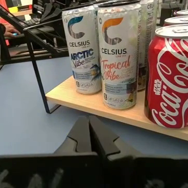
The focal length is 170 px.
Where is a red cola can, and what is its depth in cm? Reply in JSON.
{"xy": [177, 75], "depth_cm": 18.4}
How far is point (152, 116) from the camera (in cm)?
23.3
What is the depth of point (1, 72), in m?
0.666
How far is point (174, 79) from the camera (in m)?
0.188
